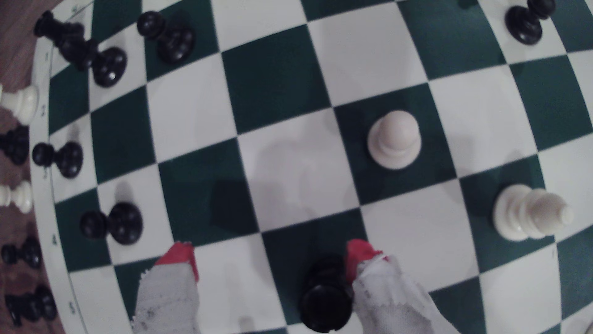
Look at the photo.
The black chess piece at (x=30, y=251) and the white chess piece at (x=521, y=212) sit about 232 mm from each other.
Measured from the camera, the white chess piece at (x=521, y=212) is 104 mm away.
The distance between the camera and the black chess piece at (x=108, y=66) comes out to 148 mm.
